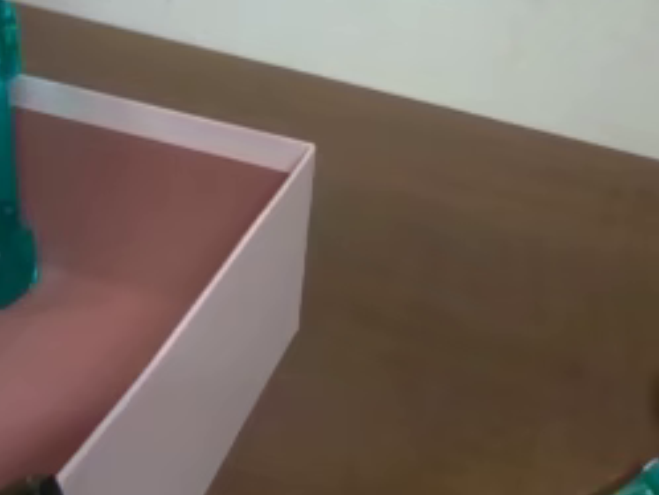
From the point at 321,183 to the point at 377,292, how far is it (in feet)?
0.357

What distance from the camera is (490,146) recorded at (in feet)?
1.926

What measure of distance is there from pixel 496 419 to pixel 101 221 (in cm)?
19.1

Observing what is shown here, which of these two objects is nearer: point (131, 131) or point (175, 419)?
point (175, 419)

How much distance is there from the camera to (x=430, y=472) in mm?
333

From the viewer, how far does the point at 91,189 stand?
38.9 centimetres

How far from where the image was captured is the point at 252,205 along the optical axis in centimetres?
36.7

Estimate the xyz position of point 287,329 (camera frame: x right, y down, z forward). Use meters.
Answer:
(-0.016, 0.035, 0.377)

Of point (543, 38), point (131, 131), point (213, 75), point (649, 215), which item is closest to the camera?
point (131, 131)

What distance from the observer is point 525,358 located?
395 millimetres

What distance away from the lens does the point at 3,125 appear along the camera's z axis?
1.163 ft

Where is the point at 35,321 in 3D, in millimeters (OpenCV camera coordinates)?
(-120, 30, 389)

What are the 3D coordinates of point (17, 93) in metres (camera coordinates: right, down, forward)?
(-0.124, -0.063, 0.373)

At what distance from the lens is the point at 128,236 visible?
1.306 ft

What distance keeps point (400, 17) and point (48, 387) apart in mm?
373

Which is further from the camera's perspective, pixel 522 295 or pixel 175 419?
pixel 522 295

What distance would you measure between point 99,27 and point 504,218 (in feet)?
1.195

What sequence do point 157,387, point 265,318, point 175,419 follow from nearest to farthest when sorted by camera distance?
point 157,387 → point 175,419 → point 265,318

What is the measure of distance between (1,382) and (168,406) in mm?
134

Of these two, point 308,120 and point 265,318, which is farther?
point 308,120

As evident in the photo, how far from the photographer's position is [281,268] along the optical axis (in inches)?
13.48

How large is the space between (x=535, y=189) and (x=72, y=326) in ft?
0.956

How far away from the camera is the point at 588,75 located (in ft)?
1.930
